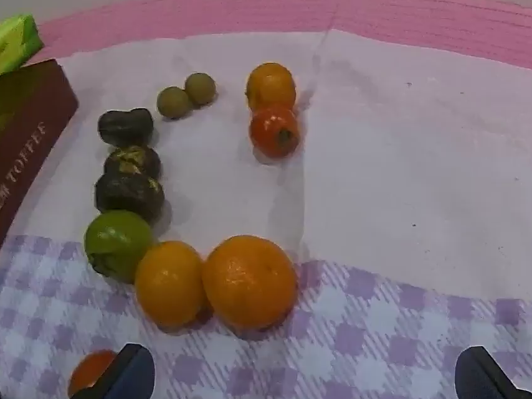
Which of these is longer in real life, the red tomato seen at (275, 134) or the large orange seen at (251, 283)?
The large orange
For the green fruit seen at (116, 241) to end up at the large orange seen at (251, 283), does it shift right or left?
Right
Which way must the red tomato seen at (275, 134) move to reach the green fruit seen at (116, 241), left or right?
Left
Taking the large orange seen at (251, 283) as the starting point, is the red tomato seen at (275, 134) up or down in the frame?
Up
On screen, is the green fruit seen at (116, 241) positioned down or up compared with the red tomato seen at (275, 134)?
Down
